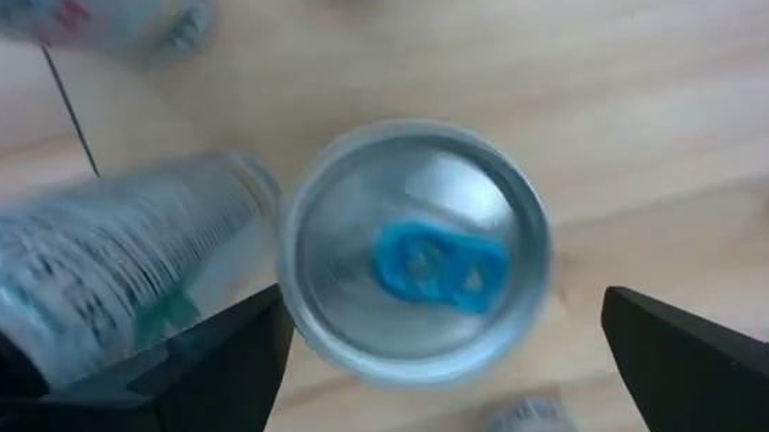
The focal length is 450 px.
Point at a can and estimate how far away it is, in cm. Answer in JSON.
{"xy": [410, 179], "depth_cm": 10.1}
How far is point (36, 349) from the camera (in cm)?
6.6
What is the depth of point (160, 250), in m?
0.102
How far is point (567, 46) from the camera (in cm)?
20.2
